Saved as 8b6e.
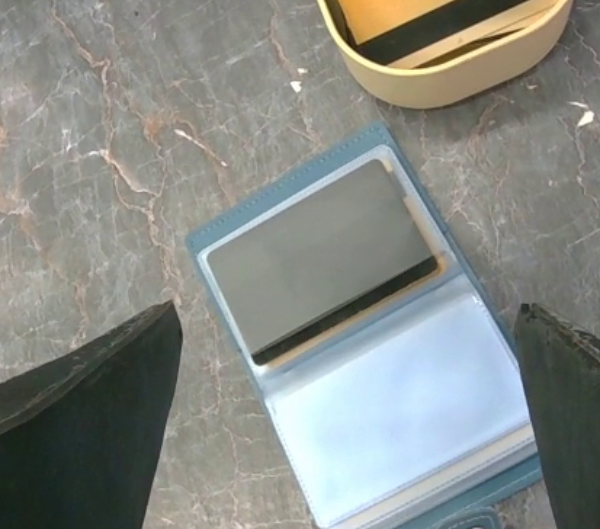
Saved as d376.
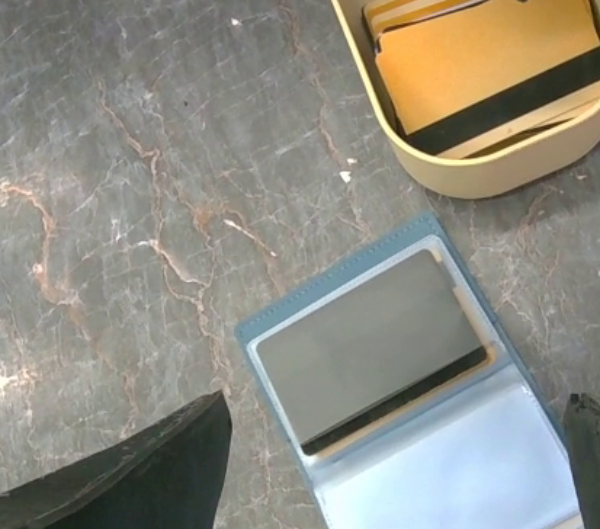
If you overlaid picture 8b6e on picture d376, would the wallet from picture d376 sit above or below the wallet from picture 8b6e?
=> Below
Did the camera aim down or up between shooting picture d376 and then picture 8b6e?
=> Down
